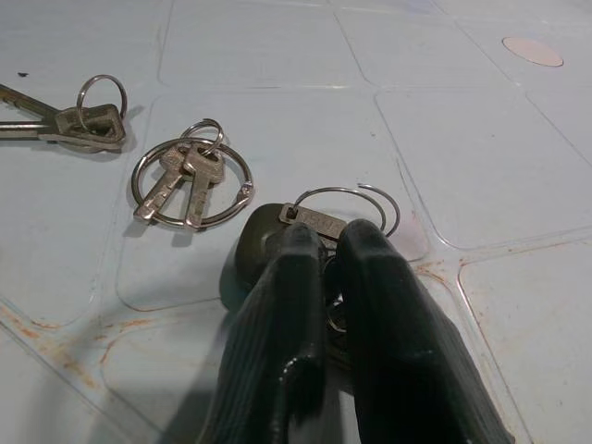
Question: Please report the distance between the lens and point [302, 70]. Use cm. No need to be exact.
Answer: Approx. 20cm

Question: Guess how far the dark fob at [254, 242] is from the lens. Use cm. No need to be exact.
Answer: Approx. 12cm

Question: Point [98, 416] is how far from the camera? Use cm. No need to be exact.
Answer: Approx. 8cm

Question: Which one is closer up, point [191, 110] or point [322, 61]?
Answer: Point [191, 110]

